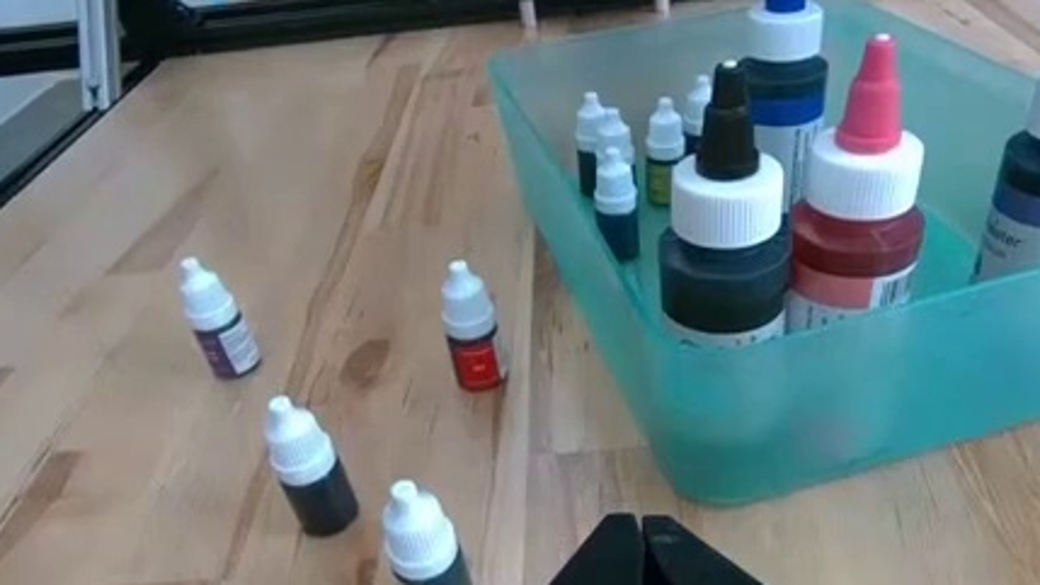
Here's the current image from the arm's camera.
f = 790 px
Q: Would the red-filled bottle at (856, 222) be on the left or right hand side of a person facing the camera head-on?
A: left
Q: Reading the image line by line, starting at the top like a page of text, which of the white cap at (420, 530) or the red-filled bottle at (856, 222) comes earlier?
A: the red-filled bottle
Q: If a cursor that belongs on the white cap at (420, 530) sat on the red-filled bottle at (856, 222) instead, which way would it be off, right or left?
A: right
